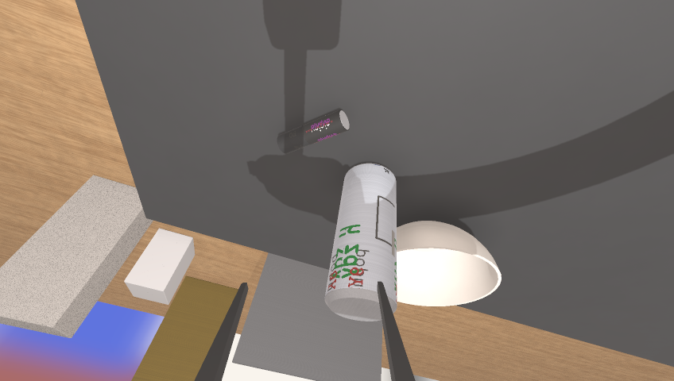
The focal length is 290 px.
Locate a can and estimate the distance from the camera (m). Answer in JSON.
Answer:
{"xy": [364, 244], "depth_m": 0.214}

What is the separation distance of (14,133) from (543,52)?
7.522 ft

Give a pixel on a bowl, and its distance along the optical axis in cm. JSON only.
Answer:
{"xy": [442, 267], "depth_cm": 37.5}

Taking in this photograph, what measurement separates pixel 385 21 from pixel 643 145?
22.8 centimetres

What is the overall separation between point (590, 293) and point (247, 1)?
1.789ft

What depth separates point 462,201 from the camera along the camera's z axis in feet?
0.99

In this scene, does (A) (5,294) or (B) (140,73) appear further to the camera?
(A) (5,294)

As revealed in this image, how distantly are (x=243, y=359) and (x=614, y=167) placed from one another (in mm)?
1462

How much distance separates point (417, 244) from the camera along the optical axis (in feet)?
0.90

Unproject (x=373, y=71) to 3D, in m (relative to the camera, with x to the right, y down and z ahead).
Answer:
(0.027, -0.089, 0.212)

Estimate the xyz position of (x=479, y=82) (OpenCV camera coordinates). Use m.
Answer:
(0.104, -0.078, 0.208)

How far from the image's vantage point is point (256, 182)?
0.33 m

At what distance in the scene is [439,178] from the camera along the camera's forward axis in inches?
11.10

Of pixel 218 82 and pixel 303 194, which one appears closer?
pixel 218 82

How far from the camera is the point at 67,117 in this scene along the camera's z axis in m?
1.38

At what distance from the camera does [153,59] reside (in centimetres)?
22.9

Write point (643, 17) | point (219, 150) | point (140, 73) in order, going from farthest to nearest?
1. point (219, 150)
2. point (140, 73)
3. point (643, 17)

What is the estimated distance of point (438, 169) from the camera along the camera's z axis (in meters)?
0.27

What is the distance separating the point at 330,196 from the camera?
12.80 inches
